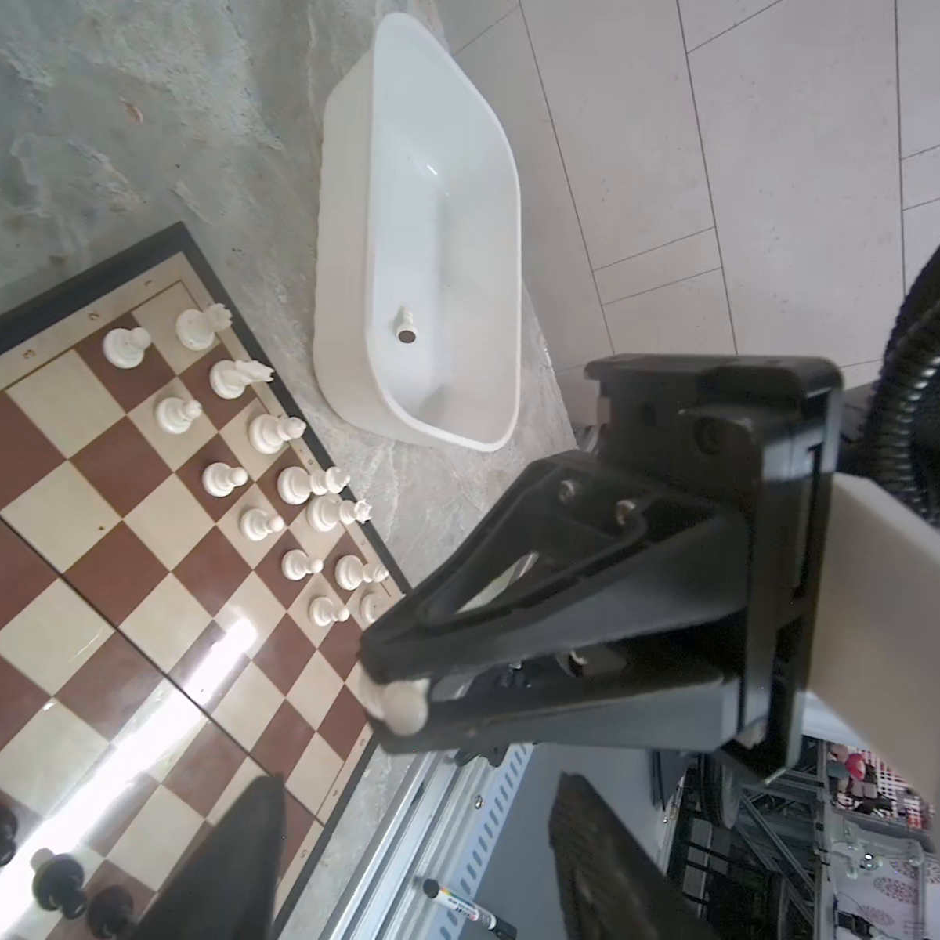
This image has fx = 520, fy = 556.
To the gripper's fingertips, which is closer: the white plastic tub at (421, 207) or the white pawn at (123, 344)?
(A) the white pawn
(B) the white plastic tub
A

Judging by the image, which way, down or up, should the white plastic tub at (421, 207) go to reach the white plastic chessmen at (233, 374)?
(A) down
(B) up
A

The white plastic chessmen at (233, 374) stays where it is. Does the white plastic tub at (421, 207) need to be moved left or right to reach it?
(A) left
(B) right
A

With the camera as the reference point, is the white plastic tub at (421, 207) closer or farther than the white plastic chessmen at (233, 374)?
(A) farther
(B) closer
A

